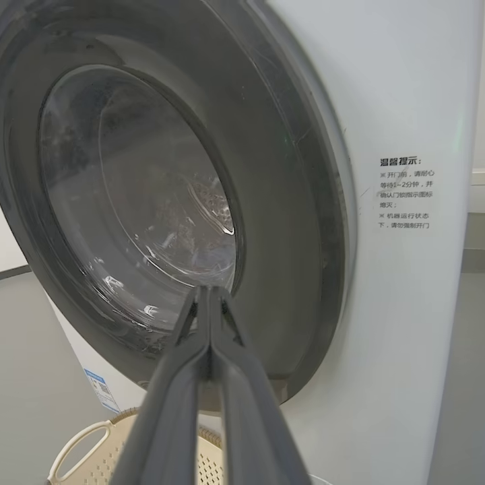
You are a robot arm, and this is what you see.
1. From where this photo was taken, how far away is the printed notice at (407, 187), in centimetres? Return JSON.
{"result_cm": 18.8}
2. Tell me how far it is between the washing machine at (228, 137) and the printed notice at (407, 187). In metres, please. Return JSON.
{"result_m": 0.107}
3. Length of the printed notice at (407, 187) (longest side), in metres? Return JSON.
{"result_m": 0.046}
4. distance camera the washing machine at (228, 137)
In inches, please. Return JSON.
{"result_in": 7.7}
